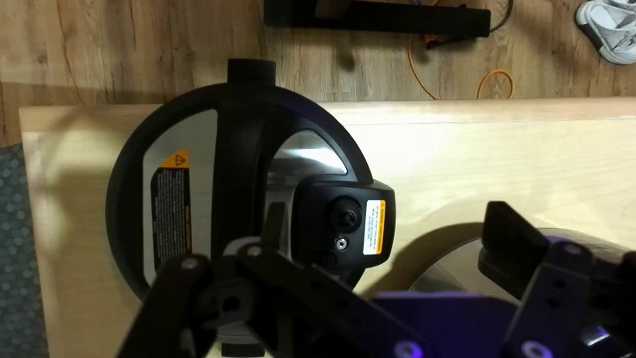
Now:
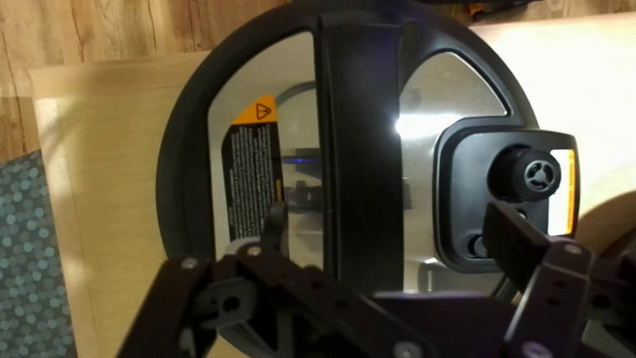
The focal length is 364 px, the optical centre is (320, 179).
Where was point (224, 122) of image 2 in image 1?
[153, 165]
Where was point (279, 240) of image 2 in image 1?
on the gripper
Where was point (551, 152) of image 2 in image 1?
[367, 201]
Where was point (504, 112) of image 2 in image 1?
[344, 172]
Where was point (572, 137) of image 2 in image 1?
[390, 191]
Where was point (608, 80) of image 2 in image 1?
[437, 148]
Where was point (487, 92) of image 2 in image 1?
[333, 158]
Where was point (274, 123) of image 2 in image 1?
[187, 169]
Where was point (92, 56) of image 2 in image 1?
[74, 50]
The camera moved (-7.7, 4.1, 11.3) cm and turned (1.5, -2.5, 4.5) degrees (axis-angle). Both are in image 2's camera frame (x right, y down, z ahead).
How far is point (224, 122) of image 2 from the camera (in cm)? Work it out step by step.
Same point in image 1: (153, 165)
Lens distortion: small
With the camera's turn undone = (153, 165) rotated by (-1.5, 2.5, -4.5) degrees = (172, 187)
Shift in y = 187 - 122 = 65 px
Pixels from centre = 187 - 179 = 8 px
Depth = (focal length · move down - pixels from centre · move ahead) / shift = (364 · 4.1 - 8 · 11.3) / 65 = (1492.4 - 90.4) / 65 = 1402 / 65 = 21.6 cm
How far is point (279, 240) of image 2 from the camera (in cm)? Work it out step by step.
Same point in image 1: it moves with the camera, so can't triangulate
Estimated depth ≈ 12.6 cm
